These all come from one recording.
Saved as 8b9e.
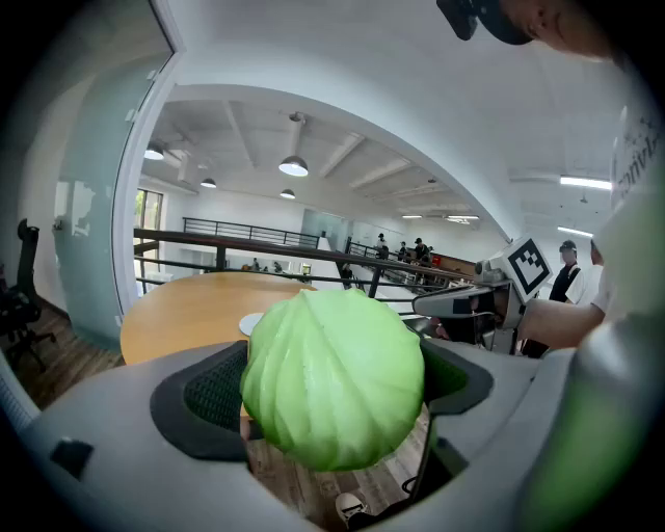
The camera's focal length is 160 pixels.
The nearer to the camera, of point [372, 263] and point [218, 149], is point [372, 263].
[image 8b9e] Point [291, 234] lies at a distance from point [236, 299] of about 21.0ft.
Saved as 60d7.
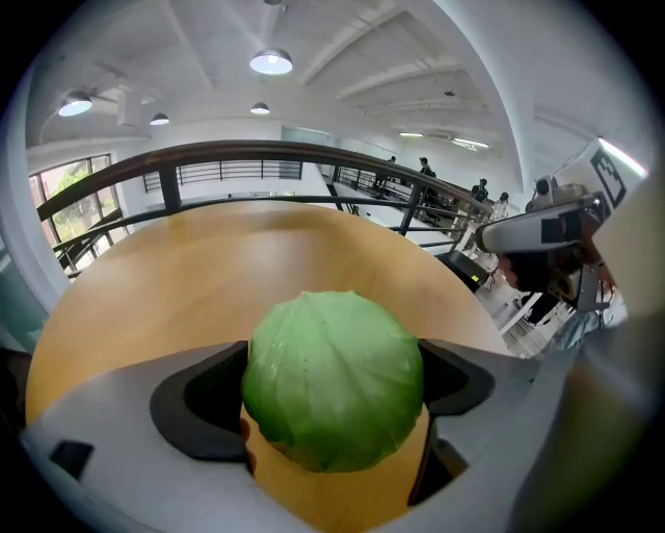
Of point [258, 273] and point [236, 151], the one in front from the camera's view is point [258, 273].
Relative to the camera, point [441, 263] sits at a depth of 1.3ft.
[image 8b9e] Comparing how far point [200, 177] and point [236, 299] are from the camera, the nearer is point [236, 299].
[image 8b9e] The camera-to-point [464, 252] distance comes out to 17.4ft.
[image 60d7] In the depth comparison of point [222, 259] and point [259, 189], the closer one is point [222, 259].
